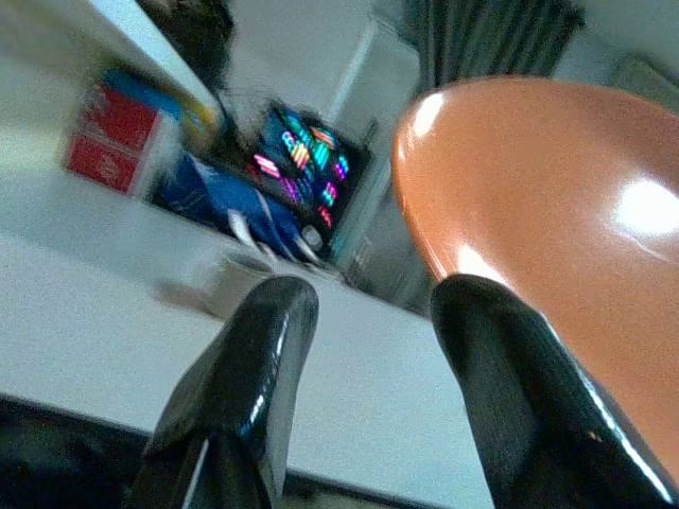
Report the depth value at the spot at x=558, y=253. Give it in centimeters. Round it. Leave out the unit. 18
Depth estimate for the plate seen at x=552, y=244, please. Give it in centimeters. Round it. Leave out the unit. 18
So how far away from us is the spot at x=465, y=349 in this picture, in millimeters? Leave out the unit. 88
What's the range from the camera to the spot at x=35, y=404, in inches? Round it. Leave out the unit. 11
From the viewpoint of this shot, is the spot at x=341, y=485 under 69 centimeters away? Yes.
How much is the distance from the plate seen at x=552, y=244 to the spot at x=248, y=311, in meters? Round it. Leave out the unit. 0.15
